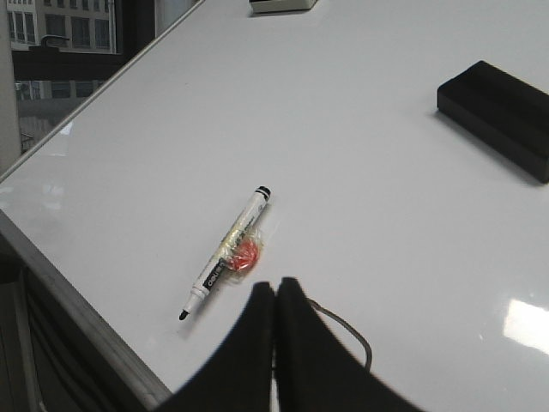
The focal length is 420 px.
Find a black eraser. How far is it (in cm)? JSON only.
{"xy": [506, 112], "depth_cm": 34.2}
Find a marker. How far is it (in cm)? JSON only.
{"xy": [201, 289], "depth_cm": 34.8}
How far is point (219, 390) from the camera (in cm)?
6.7
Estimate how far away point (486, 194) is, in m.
0.332
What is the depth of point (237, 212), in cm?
41.9
